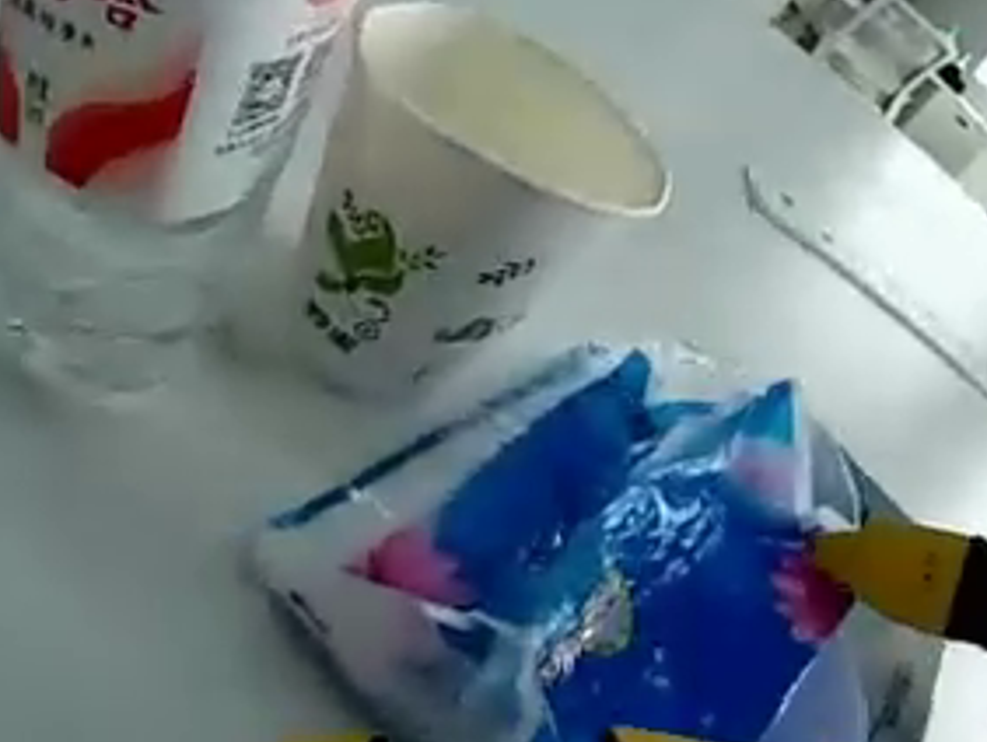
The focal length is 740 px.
Grasp planning: width of the paper cup?
2.2in
Estimate the distance between the camera and the paper cup.
4.8in
